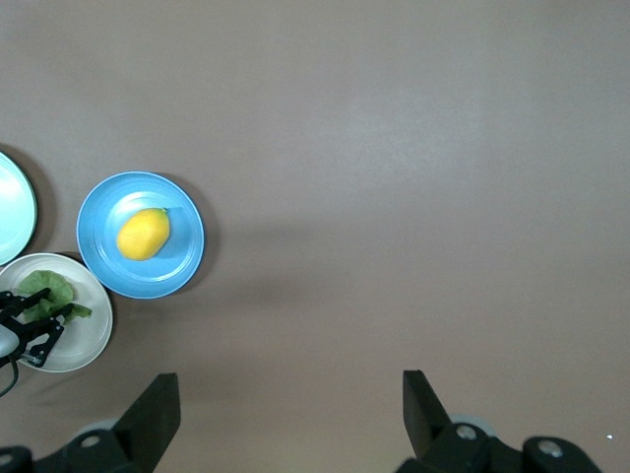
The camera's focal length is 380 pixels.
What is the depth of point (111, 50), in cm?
56.3
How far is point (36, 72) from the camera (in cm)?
56.9
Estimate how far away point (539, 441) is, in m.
0.099
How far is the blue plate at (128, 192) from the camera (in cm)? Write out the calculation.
Physical size ≈ 19.3 cm
Opposite edges: (140, 171), (140, 298)
Size in the image = 298 − 171 = 127 px
Distance = focal length × physical size ÷ size in the image = 380 × 19.3 ÷ 127 = 57.7 cm
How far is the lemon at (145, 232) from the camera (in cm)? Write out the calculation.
Physical size ≈ 8.4 cm
Opposite edges: (123, 255), (165, 213)
Size in the image = √((165 − 123)² + (255 − 213)²) = 59 px
Distance = focal length × physical size ÷ size in the image = 380 × 8.4 ÷ 59 = 54.1 cm
